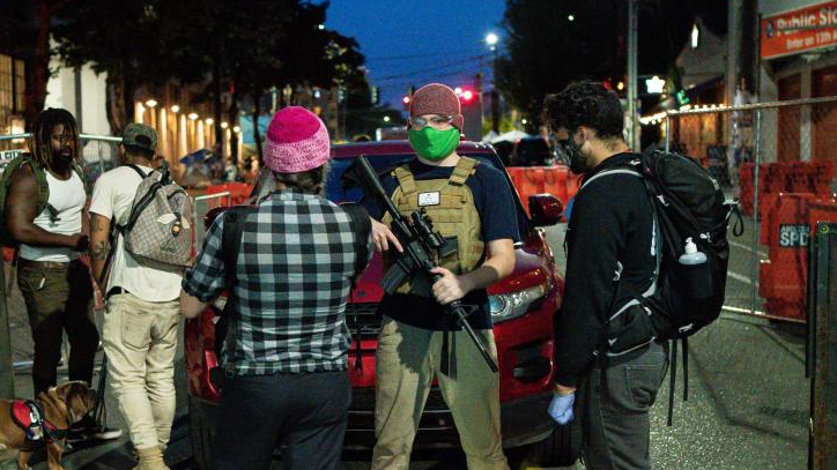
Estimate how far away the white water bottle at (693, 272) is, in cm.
398.6
